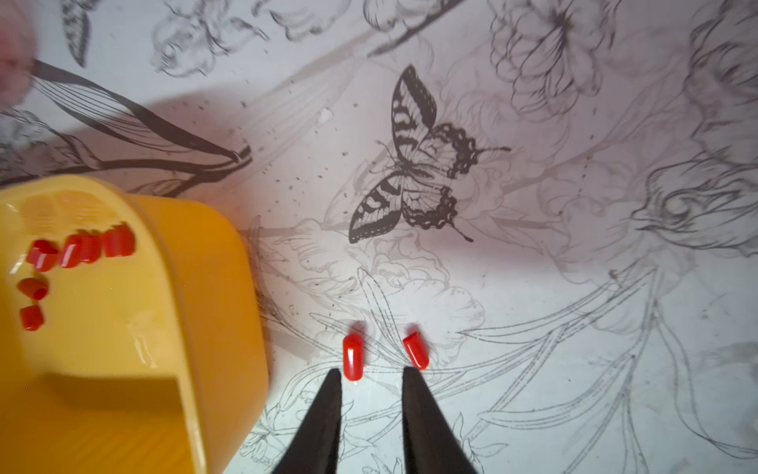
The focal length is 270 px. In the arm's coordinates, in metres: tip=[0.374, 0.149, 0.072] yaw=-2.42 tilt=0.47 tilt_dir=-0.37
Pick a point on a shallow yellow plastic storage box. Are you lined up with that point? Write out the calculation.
Shallow yellow plastic storage box: pixel (135, 384)
Spot straight below the gripper: (397, 322)
Error right in the image: about -0.197 m
Error up in the image: about -0.061 m
Image right, in the arm's axes = (cos(yaw), sin(yaw)) = (cos(-2.42), sin(-2.42)) = (-0.751, -0.661)
Image up, in the arm's axes = (-sin(yaw), cos(yaw)) = (0.661, -0.751)
Move = error right * image right + error up * image up = -0.197 * (-0.751, -0.661) + (-0.061) * (0.661, -0.751) = (0.108, 0.176) m
New position = tip + move = (0.374, 0.149) + (0.108, 0.176) = (0.482, 0.325) m
Distance to move = sqrt(0.108^2 + 0.176^2) = 0.206 m
Lined up (within 0.02 m)? 0.206 >= 0.02, so no
